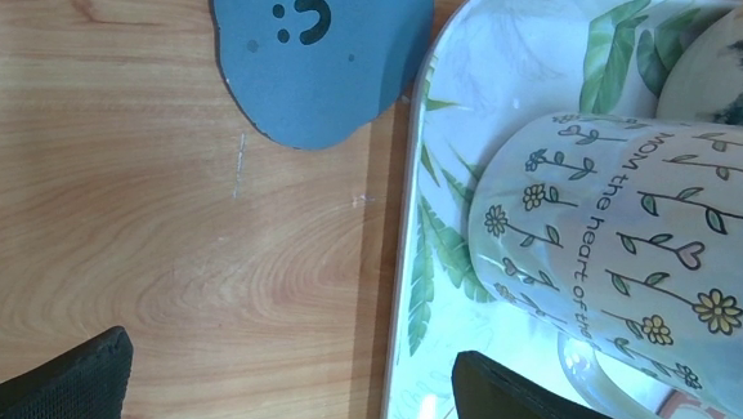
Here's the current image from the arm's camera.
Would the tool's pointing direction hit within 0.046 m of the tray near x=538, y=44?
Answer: no
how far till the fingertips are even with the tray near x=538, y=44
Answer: 140 mm
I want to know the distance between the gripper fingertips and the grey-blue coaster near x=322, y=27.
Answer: 110 mm
